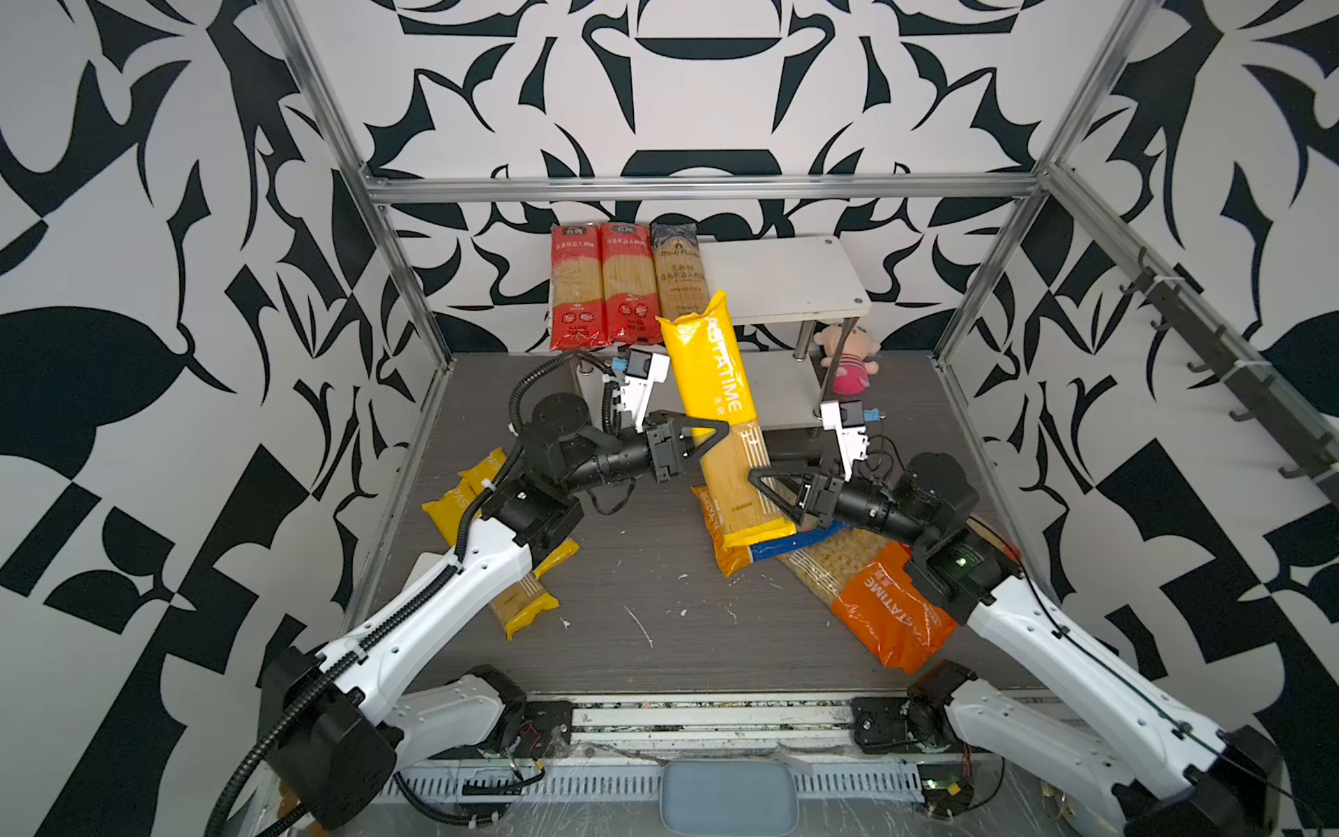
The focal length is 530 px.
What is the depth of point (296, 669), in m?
0.402
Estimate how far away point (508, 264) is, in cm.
110.2
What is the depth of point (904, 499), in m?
0.549
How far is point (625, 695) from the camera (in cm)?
79.6
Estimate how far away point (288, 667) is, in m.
0.402
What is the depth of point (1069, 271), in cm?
90.4
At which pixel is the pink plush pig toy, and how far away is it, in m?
(858, 365), 1.147 m
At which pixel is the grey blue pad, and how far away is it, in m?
(698, 794), 0.680 m
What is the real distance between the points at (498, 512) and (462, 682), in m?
0.253
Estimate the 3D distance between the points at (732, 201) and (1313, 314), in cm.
77.8
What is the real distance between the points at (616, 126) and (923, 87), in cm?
50.2
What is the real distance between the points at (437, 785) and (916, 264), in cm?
122.2
